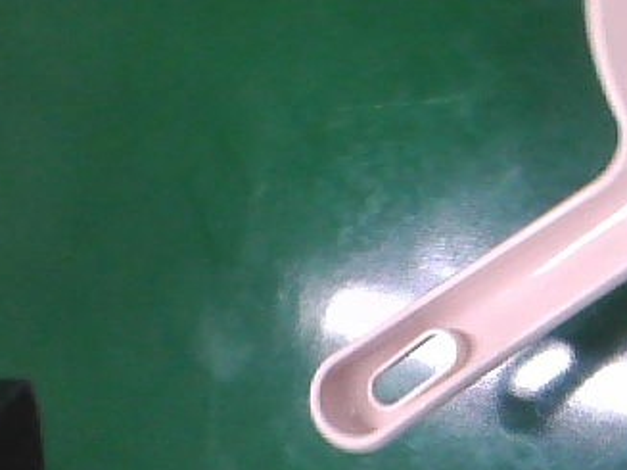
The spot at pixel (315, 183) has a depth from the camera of 407 millimeters.
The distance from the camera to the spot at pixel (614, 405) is 336 millimeters.
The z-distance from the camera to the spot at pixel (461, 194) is 375 millimeters.
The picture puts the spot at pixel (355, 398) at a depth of 289 millimeters.
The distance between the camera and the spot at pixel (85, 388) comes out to 446 millimeters.
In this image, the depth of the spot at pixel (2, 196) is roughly 489 millimeters.
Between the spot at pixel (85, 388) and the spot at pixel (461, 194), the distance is 198 millimeters.
